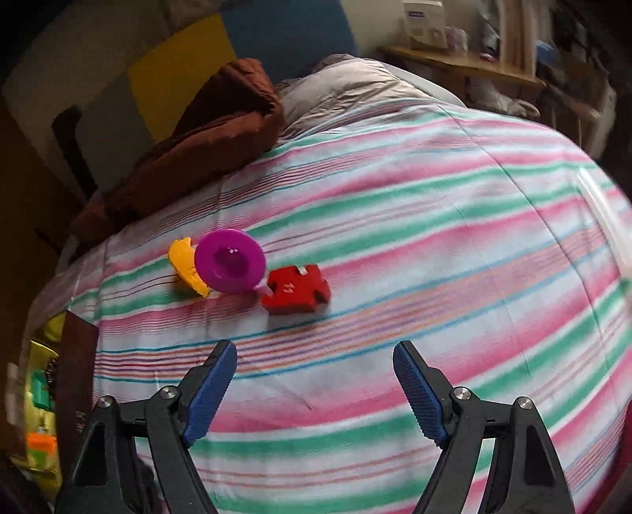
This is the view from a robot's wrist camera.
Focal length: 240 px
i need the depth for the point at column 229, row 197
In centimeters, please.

26.2 centimeters.

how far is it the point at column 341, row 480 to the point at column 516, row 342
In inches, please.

5.7 inches.

